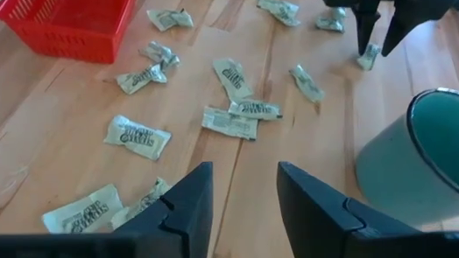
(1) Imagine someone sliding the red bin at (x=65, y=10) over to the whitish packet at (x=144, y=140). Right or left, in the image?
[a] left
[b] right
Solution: [b] right
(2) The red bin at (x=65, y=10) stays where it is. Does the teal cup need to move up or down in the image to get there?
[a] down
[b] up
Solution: [b] up
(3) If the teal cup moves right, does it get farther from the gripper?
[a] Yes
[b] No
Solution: [a] Yes
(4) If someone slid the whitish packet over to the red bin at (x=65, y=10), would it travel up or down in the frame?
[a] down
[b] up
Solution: [b] up
